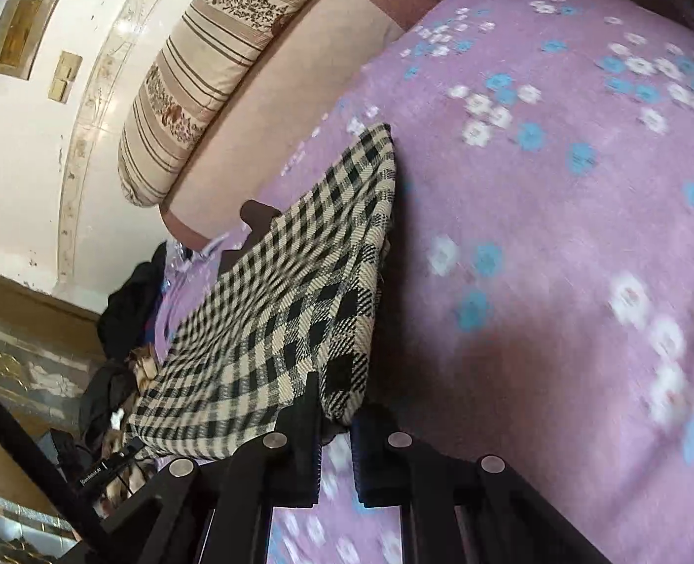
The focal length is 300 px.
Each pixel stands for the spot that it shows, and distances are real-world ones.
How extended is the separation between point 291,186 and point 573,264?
1.326 feet

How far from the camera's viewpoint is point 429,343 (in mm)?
174

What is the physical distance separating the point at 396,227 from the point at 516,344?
134 mm

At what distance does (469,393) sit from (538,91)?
0.229 m

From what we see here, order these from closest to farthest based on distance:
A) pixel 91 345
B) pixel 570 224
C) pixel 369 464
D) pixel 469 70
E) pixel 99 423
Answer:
pixel 369 464 → pixel 570 224 → pixel 469 70 → pixel 99 423 → pixel 91 345

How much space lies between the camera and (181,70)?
440mm

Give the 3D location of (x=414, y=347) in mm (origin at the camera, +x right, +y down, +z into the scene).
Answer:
(42, 40, 181)

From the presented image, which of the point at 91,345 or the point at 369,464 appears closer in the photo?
the point at 369,464

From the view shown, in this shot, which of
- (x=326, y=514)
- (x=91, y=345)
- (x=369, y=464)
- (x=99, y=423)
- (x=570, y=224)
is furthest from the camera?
(x=91, y=345)

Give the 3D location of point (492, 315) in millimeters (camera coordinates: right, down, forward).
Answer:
(80, 17, 153)

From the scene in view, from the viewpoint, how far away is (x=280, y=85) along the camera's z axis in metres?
0.459

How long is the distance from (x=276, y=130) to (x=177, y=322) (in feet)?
1.687

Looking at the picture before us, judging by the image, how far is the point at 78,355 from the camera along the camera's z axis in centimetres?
96.7

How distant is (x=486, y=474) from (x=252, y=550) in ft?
0.195

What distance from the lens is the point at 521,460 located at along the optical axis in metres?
0.107

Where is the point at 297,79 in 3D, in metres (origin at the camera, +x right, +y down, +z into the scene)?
(-0.083, -0.366, 0.452)

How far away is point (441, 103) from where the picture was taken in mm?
250

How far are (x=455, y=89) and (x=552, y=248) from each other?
0.650 feet

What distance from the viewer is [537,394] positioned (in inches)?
4.57

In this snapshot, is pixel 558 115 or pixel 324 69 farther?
pixel 324 69

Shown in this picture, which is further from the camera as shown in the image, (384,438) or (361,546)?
(361,546)

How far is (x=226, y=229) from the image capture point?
673 millimetres

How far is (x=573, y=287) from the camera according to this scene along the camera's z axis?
12.1 cm
